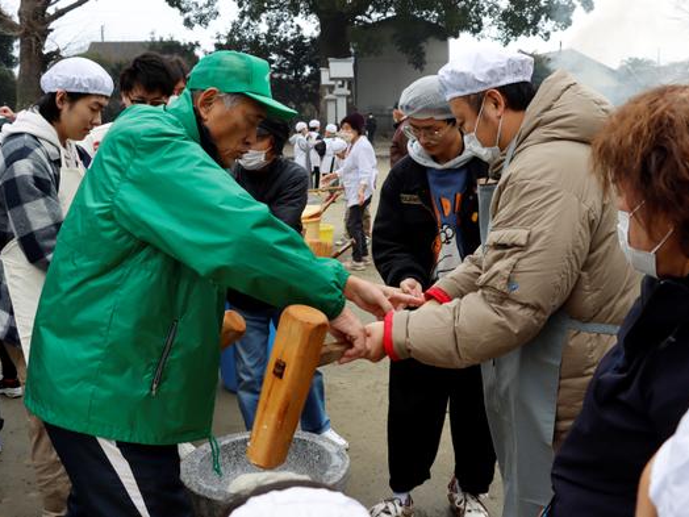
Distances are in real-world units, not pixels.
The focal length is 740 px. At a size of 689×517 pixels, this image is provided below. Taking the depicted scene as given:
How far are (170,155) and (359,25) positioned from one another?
35800mm

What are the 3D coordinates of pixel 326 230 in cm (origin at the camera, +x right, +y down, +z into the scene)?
(-20, -31, 835)

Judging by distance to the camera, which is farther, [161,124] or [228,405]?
[228,405]

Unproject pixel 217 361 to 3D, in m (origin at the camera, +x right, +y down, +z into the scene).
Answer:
(-0.39, 0.31, 2.26)

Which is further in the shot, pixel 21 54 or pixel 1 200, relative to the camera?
pixel 21 54

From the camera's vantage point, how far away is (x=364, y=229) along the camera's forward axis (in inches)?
434

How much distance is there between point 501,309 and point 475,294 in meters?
0.13

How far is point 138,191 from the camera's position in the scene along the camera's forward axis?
6.65 ft

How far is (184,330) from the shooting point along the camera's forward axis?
6.96 feet

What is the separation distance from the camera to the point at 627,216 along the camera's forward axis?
158cm

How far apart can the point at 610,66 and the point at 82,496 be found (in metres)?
21.4

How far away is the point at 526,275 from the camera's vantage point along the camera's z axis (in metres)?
2.19

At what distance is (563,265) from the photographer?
2175 millimetres

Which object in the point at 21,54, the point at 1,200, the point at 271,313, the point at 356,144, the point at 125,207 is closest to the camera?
the point at 125,207

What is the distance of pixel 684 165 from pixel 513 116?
1.29m

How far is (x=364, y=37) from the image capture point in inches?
1398

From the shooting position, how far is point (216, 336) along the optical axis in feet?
7.35

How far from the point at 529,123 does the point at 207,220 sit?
3.61 feet

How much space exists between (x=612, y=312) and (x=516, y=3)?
1396 inches

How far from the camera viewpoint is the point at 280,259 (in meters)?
1.99

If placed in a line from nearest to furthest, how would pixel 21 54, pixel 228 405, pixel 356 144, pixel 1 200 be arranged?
pixel 1 200 → pixel 228 405 → pixel 356 144 → pixel 21 54

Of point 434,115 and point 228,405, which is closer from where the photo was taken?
point 434,115

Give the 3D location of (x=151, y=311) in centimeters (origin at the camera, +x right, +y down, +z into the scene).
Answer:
(-54, 15, 207)
